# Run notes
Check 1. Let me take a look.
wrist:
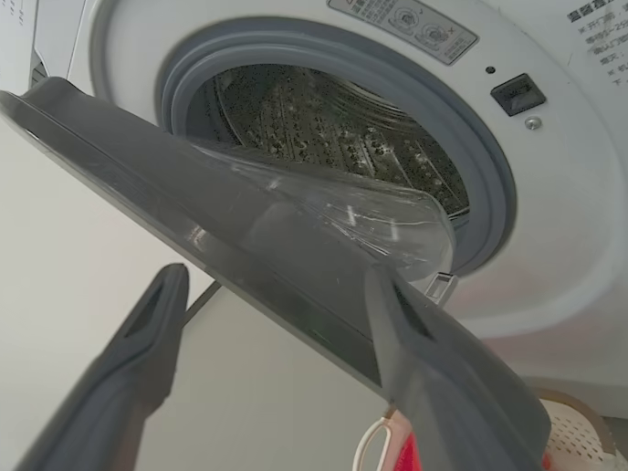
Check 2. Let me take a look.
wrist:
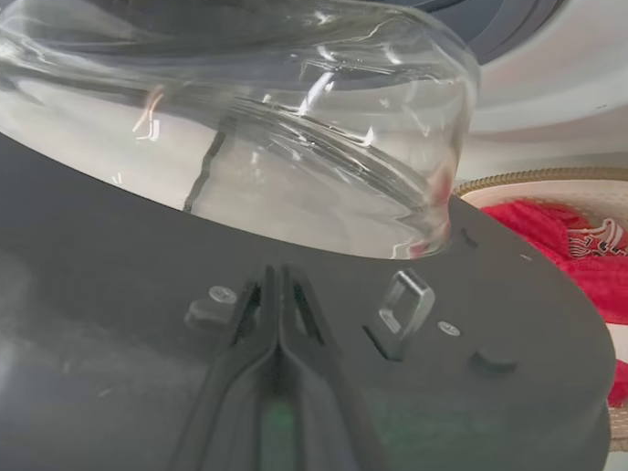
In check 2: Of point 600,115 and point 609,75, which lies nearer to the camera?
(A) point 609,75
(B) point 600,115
A
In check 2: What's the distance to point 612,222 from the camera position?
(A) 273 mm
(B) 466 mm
B
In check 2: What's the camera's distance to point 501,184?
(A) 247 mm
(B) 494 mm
B
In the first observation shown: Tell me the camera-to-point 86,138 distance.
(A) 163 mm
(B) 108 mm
A
